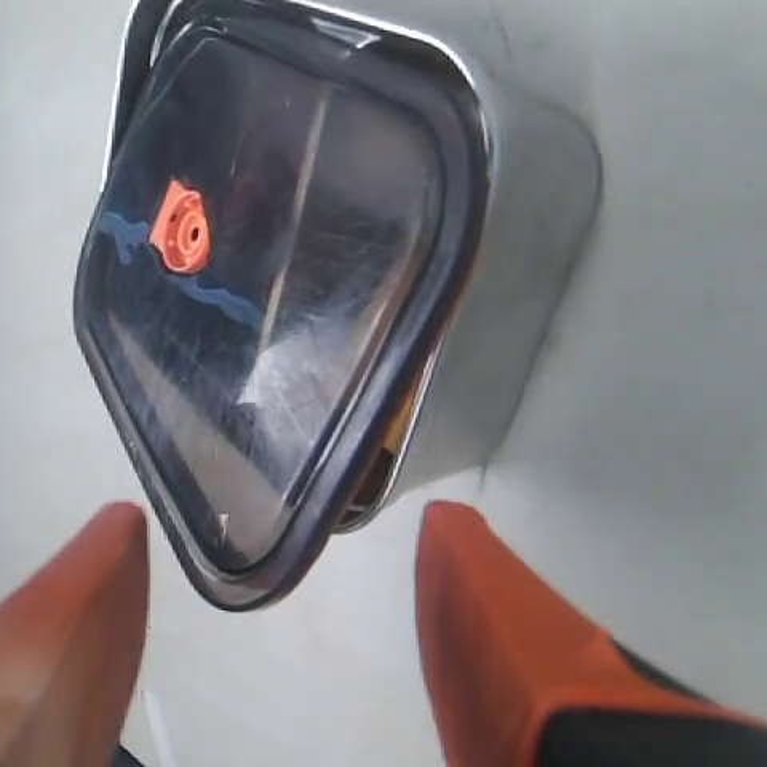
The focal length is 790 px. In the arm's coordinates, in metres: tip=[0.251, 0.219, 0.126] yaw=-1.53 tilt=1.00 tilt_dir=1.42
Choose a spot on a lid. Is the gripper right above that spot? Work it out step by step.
Lid: at (280, 306)
Spot straight below the gripper: (759, 428)
Gap right in the picture ≈ -0.098 m
Gap up in the picture ≈ 0.023 m
Picture right, in the arm's axes = (cos(yaw), sin(yaw)) = (cos(-1.53), sin(-1.53)) = (0.041, -0.999)
Picture up, in the arm's axes = (-sin(yaw), cos(yaw)) = (0.999, 0.041)
Move = gap right · picture right + gap up · picture up = -0.098 · (0.041, -0.999) + 0.023 · (0.999, 0.041) = (0.019, 0.099) m
Target = tip + move = (0.251, 0.219) + (0.019, 0.099) = (0.270, 0.318) m
Length of the move = √(0.019² + 0.099²) = 0.101 m
Lined up (within 0.02 m)? 0.101 ≥ 0.02, so no
